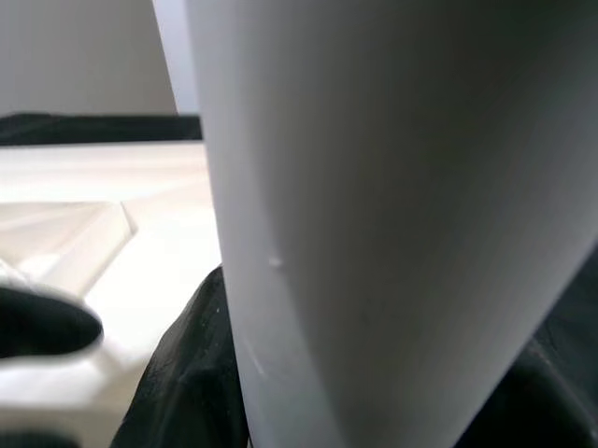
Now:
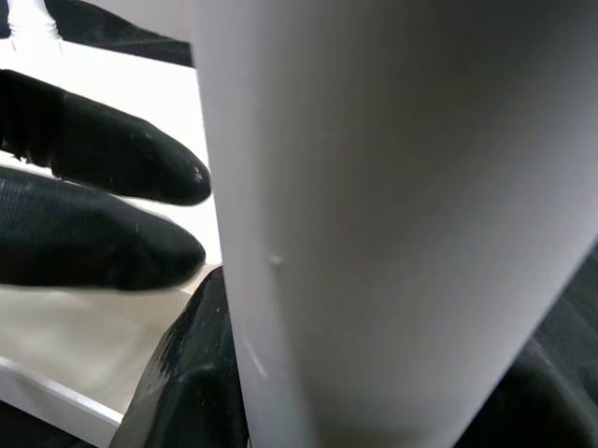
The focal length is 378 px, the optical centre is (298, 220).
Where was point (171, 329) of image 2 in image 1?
on the gripper
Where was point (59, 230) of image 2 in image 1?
out of view
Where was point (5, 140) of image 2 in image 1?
out of view
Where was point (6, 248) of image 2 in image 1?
out of view
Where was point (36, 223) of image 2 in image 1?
out of view
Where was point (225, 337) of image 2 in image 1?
on the gripper
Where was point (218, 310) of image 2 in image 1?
on the gripper
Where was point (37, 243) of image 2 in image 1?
out of view
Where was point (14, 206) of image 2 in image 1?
out of view
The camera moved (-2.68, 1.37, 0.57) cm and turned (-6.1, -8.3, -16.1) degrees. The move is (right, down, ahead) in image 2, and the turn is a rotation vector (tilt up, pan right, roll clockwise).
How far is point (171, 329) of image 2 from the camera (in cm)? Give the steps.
In image 1: it moves with the camera, so can't triangulate
Depth ≈ 6.3 cm
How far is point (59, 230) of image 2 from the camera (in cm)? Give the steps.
In image 1: out of view, so can't triangulate
Depth ≈ 7.8 cm
